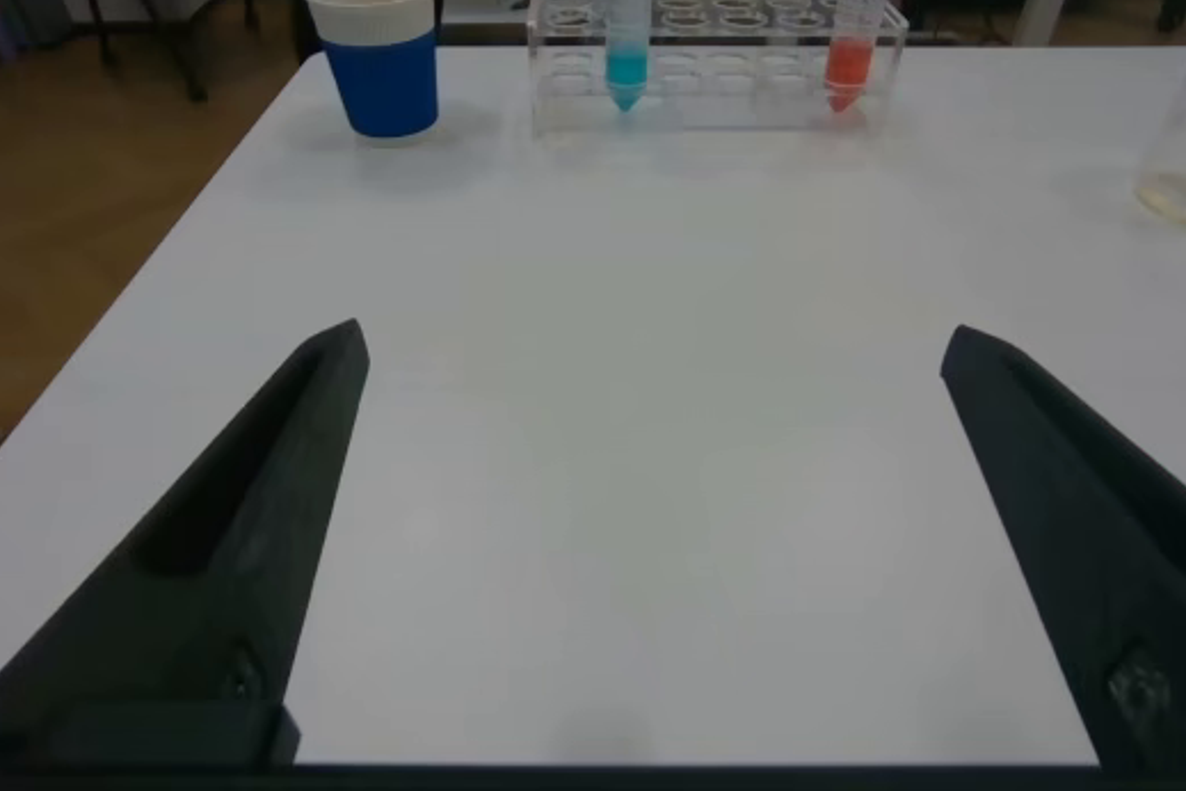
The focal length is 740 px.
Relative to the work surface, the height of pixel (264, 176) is 0.0 inches.
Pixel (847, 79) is 1.4 inches above the work surface.
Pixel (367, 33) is 3.0 inches above the work surface.
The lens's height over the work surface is 9.0 inches.
